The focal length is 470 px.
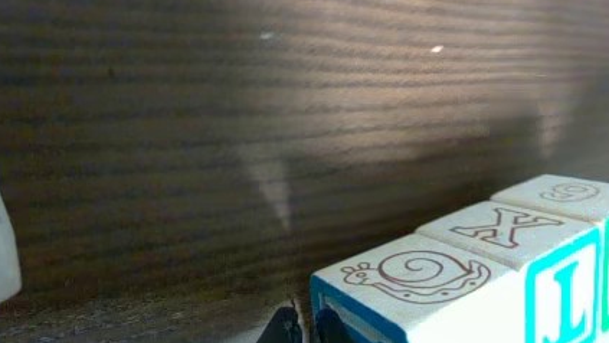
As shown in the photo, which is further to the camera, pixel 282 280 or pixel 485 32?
pixel 485 32

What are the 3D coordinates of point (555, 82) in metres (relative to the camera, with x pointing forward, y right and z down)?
(0.154, 0.083, -0.030)

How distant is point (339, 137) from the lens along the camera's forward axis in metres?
0.108

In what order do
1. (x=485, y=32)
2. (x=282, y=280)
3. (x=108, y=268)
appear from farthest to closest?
(x=485, y=32), (x=282, y=280), (x=108, y=268)

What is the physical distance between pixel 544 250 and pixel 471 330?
0.082ft

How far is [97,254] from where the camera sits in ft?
0.271

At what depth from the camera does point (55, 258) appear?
79 mm

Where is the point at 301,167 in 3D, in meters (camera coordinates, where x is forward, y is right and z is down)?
(0.104, -0.001, -0.001)

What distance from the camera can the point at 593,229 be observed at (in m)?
0.102

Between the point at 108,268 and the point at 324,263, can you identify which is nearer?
the point at 108,268

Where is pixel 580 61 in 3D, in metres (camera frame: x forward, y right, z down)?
(0.161, 0.097, -0.039)

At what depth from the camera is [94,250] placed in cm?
8.2

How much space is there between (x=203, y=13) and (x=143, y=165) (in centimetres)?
3.0

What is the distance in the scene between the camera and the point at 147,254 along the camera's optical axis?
0.088m

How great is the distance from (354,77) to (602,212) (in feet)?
0.215

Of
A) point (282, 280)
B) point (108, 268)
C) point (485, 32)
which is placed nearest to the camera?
point (108, 268)

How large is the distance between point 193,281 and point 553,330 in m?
0.076

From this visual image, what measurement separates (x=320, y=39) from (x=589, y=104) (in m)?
0.120

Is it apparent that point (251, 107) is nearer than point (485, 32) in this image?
Yes

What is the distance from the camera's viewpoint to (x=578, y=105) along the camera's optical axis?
16.4cm

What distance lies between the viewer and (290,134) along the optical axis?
0.332 feet

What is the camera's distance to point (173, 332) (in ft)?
0.303
